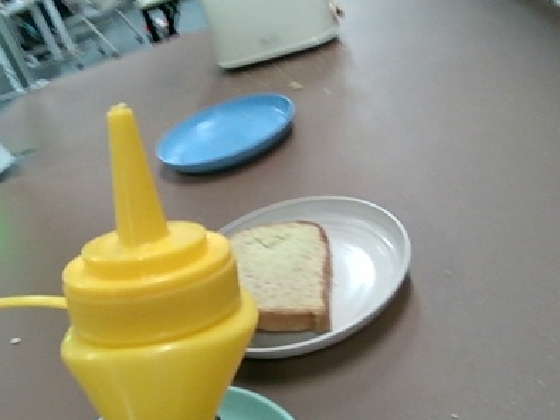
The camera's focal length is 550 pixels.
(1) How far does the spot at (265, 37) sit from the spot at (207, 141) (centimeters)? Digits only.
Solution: 32.5
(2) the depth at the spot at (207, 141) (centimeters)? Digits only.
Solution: 78.6
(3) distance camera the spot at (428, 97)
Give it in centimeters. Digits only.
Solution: 72.3
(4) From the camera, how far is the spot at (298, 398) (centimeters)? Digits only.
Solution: 36.7
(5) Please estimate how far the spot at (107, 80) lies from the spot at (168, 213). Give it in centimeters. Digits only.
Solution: 82.8
